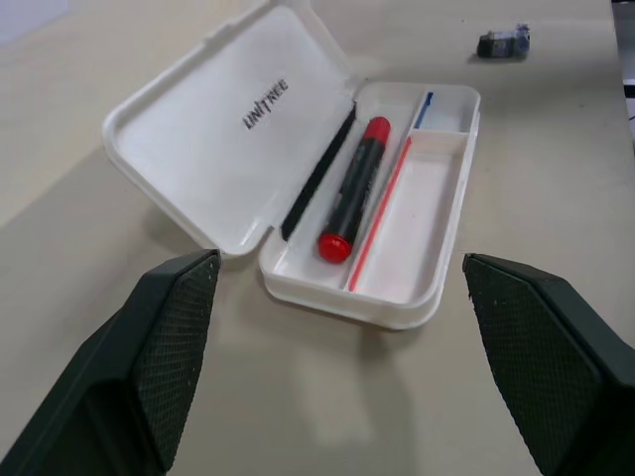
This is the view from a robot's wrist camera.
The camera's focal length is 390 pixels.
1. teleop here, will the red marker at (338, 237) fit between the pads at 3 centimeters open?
Yes
